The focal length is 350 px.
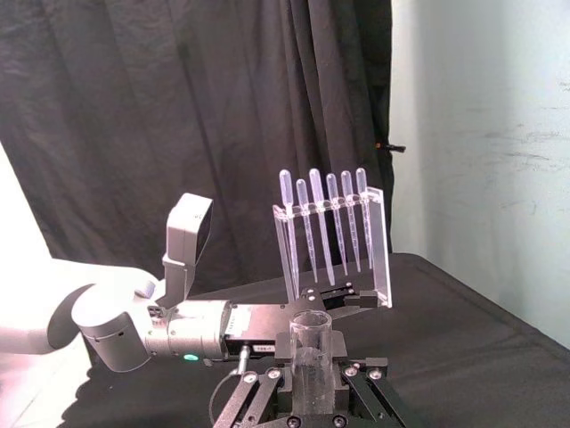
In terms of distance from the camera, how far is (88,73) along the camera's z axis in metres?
1.071

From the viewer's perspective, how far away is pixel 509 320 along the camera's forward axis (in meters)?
0.473

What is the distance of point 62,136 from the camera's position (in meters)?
1.119

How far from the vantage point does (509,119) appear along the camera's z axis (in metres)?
0.760

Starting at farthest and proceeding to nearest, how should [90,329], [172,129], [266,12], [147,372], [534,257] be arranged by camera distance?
[172,129] → [266,12] → [534,257] → [147,372] → [90,329]

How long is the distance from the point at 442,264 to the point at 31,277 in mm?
1111

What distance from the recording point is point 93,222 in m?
1.193

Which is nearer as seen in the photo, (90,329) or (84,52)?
(90,329)

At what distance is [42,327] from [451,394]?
0.425 meters

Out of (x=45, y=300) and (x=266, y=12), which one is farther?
(x=266, y=12)

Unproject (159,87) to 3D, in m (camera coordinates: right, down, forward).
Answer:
(-0.400, -0.409, 1.083)

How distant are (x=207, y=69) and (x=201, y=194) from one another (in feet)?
1.285

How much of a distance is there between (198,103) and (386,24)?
1.990 ft

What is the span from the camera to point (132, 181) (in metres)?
1.158

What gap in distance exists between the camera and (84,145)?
112.7cm

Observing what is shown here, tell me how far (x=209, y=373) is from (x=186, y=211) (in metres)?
0.308

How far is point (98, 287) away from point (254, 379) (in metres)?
0.275

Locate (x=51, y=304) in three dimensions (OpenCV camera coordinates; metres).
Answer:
(-0.241, 0.086, 0.352)

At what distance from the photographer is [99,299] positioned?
0.338 m

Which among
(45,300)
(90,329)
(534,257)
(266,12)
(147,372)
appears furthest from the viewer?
(266,12)

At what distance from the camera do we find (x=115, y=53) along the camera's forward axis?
1.056 metres

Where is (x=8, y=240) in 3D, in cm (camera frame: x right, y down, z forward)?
(-96.9, 7.2, 120.1)

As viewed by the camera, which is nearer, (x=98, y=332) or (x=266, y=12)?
(x=98, y=332)
